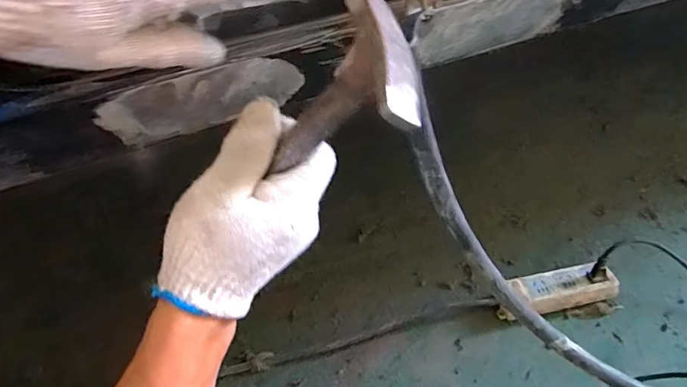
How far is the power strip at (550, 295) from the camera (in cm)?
70.2
